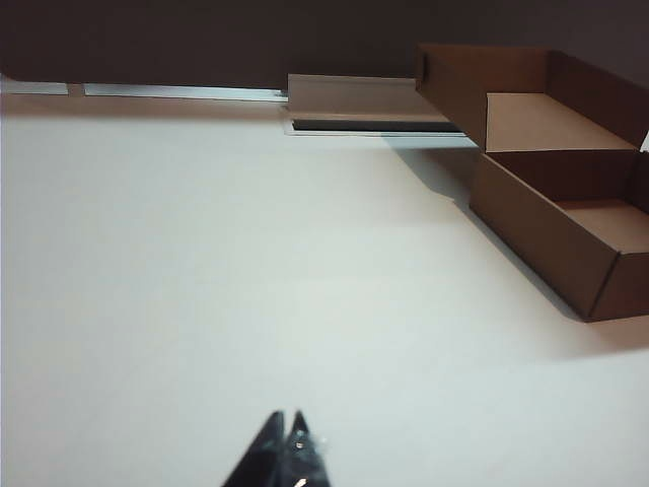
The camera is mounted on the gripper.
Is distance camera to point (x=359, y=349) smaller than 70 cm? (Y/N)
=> Y
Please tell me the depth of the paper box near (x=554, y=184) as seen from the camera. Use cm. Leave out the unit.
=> 50.6
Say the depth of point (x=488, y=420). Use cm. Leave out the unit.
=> 27.1
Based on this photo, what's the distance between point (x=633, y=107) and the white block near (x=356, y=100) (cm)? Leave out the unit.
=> 38.2
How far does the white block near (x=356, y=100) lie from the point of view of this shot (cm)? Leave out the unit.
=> 74.5
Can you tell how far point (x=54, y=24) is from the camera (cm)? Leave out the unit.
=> 66.7
